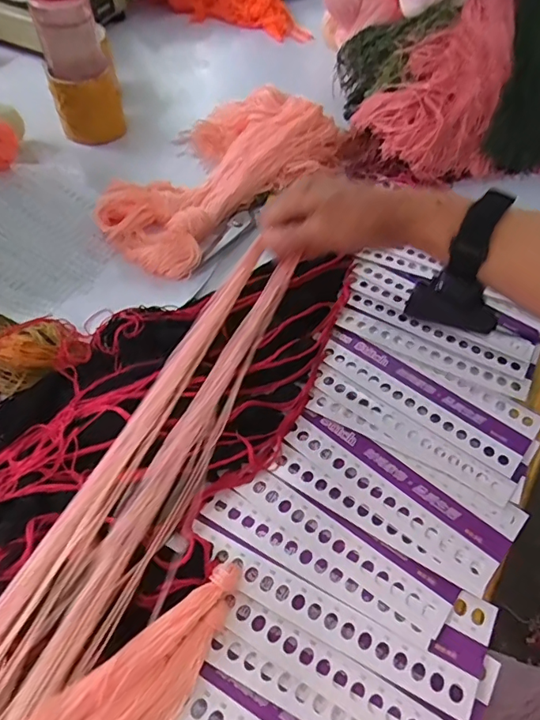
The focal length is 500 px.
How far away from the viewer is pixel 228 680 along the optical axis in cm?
32.7

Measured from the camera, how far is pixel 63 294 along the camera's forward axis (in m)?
0.534

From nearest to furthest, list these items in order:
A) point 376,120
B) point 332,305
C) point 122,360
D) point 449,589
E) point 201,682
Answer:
point 201,682
point 449,589
point 122,360
point 332,305
point 376,120

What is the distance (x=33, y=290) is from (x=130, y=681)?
1.294ft

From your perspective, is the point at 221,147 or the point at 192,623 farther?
the point at 221,147

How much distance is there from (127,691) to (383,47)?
2.559 feet

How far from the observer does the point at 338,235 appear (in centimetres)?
43.6

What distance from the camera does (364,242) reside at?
1.443ft

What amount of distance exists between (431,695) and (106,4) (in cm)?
110.1

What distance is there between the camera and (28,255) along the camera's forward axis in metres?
0.556

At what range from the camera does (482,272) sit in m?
0.380

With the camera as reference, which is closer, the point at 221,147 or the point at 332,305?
the point at 332,305

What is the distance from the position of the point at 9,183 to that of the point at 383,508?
52.7cm

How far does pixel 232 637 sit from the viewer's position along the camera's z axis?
0.343 meters

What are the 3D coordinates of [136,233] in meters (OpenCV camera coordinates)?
(-0.148, -0.139, 0.583)

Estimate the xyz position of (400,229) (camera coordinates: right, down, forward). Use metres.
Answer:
(0.107, -0.105, 0.419)

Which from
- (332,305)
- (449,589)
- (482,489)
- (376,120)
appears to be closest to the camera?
(449,589)

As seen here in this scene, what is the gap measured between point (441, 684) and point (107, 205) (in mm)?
548

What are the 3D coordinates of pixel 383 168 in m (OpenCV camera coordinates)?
(0.154, -0.257, 0.703)

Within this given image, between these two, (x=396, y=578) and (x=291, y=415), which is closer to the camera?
(x=396, y=578)

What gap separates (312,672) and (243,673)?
48mm

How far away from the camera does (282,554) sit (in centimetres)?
38.1

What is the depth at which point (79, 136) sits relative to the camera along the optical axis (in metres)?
0.723
